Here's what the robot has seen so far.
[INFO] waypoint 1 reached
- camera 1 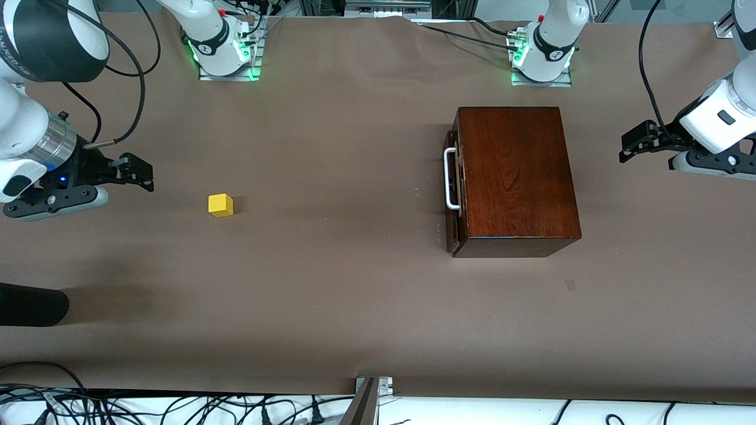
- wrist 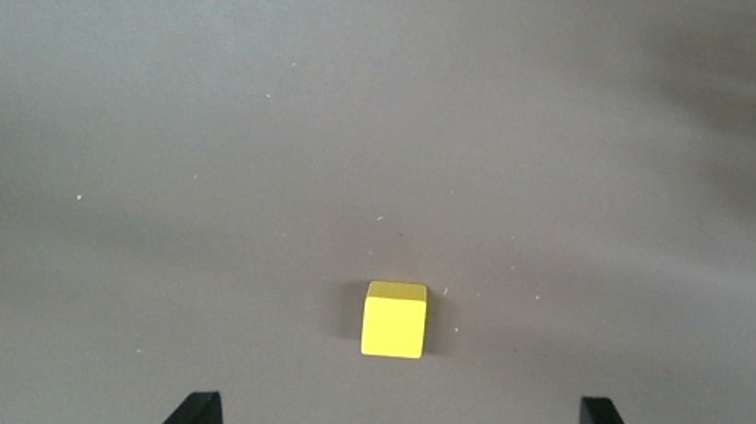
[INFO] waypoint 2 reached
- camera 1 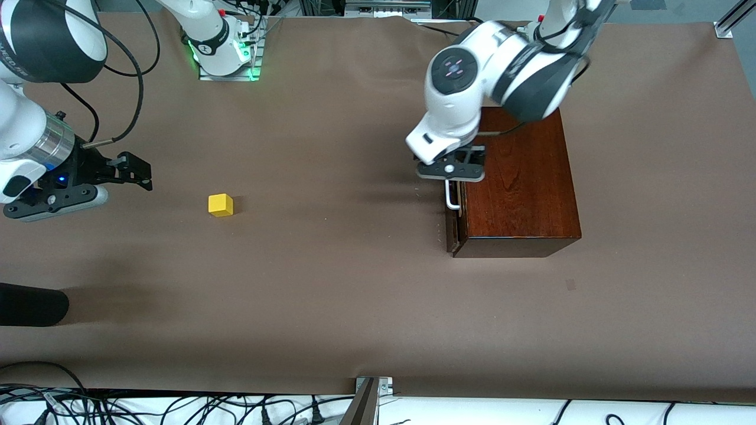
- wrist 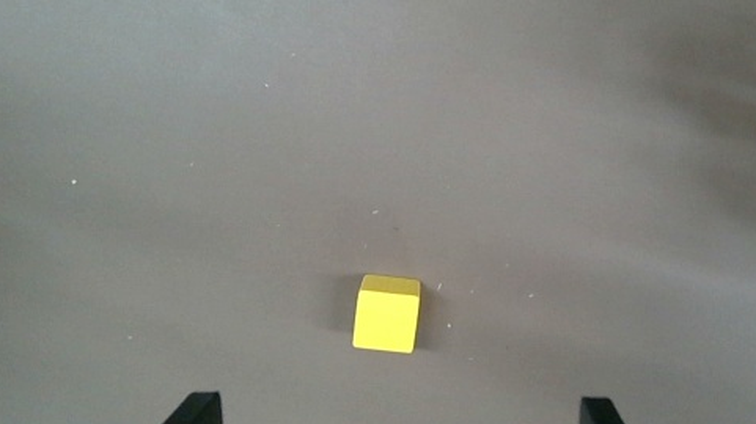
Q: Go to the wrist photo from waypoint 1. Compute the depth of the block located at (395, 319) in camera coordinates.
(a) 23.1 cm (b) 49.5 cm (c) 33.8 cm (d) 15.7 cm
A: b
